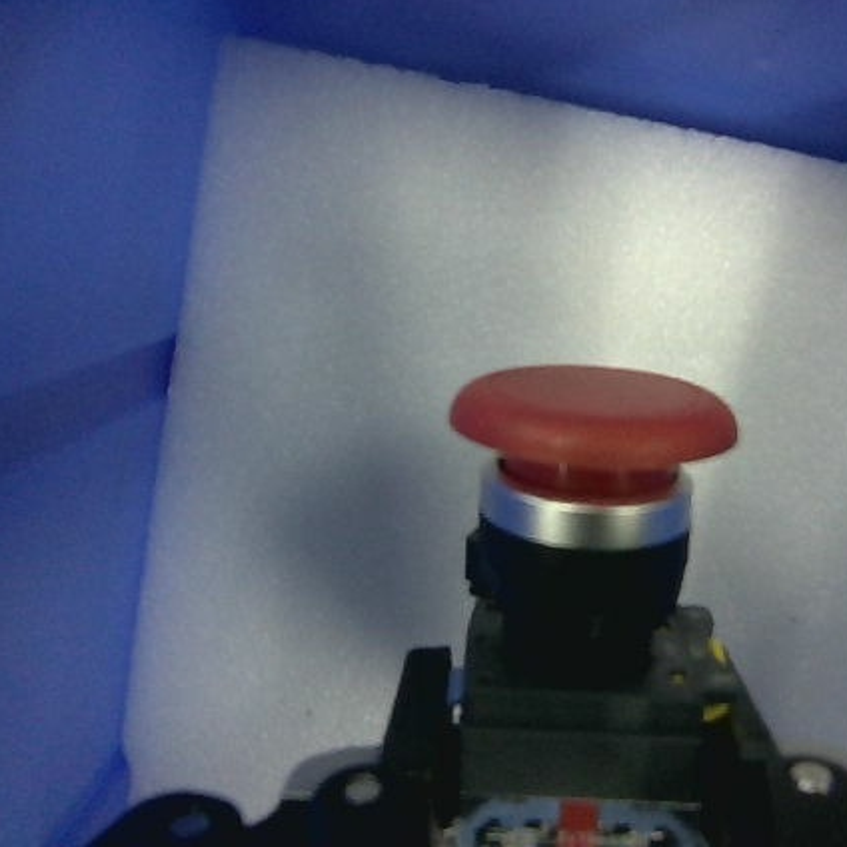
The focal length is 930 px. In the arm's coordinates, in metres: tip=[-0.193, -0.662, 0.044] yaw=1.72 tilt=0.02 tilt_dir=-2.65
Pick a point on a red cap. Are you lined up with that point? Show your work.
Red cap: at (574, 432)
Spot straight below the gripper: (563, 702)
Gap right in the image ≈ 0.001 m
Gap up in the image ≈ 0.051 m
Image right, in the arm's axes = (cos(yaw), sin(yaw)) = (cos(1.72), sin(1.72)) = (-0.149, 0.989)
Image up, in the arm's axes = (-sin(yaw), cos(yaw)) = (-0.989, -0.149)
Move = gap right · image right + gap up · image up = 0.001 · (-0.149, 0.989) + 0.051 · (-0.989, -0.149) = (-0.051, -0.007) m
Target = tip + move = (-0.193, -0.662) + (-0.051, -0.007) = (-0.244, -0.669) m
Distance to move = √((-0.051)² + (-0.007)²) = 0.051 m
Lined up (within 0.02 m)? 0.051 ≥ 0.02, so no
